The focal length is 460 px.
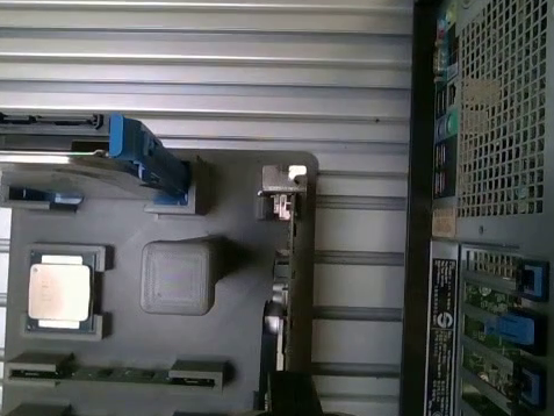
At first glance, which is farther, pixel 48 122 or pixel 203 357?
pixel 203 357

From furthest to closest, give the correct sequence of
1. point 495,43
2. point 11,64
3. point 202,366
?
point 11,64, point 202,366, point 495,43

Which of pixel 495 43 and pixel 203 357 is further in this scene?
pixel 203 357

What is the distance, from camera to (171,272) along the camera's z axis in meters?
0.178

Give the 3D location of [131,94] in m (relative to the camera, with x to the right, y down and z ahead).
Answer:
(-0.106, -0.083, 0.329)

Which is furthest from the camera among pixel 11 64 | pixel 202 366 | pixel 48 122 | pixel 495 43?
pixel 11 64

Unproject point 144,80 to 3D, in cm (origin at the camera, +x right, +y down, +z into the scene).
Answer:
(-9.7, -9.3, 33.0)

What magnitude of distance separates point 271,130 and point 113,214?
0.416 ft

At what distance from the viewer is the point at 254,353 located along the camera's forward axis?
315 millimetres

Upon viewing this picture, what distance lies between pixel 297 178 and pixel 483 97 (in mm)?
118

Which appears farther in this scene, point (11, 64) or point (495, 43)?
point (11, 64)

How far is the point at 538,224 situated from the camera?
0.634 ft

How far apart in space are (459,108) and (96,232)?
250 mm

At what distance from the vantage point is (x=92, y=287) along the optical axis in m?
0.302

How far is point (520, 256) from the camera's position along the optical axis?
0.205 meters

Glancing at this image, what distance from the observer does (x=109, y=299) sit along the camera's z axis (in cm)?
31.3

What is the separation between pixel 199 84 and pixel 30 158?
0.178m

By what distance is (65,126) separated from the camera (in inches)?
6.72

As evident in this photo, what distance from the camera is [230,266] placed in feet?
1.041

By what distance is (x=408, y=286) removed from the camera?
309 millimetres

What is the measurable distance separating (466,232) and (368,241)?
0.080 metres

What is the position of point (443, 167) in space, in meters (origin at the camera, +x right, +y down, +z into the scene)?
(0.105, -0.025, 0.294)

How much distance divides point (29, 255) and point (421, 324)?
0.883ft
